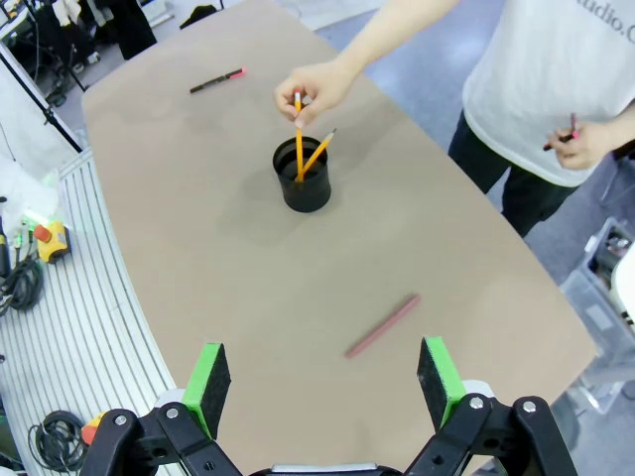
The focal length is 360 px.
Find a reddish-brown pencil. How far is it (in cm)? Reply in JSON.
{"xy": [382, 324], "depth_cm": 51.3}
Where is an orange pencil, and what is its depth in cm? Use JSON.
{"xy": [298, 139], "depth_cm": 50.4}
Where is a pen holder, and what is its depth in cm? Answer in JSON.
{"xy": [304, 183], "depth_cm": 51.8}
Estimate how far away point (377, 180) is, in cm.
60.6
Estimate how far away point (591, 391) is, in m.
1.168
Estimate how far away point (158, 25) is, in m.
2.398
